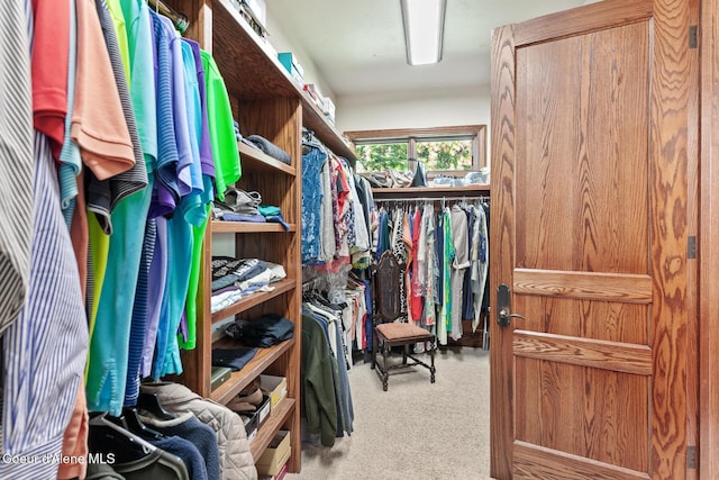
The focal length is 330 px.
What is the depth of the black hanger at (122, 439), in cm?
77.2
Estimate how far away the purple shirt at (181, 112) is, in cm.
67.0
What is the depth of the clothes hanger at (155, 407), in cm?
88.8
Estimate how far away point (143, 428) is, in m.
0.826
